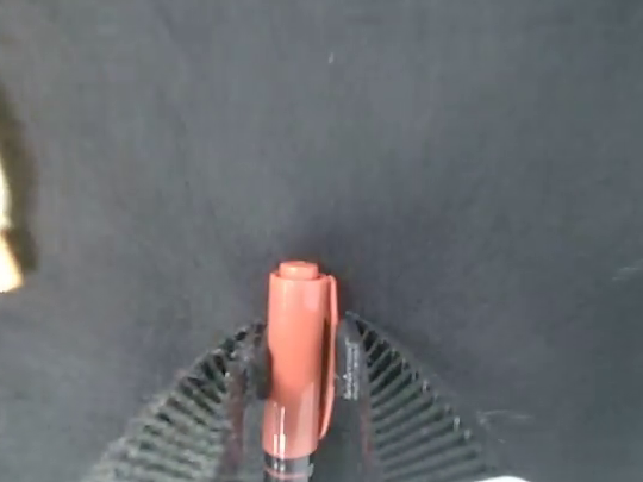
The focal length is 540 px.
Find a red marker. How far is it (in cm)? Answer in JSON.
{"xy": [301, 293], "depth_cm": 11.3}
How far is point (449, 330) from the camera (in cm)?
13.5
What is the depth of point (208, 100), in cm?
11.5
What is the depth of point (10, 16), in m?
0.107
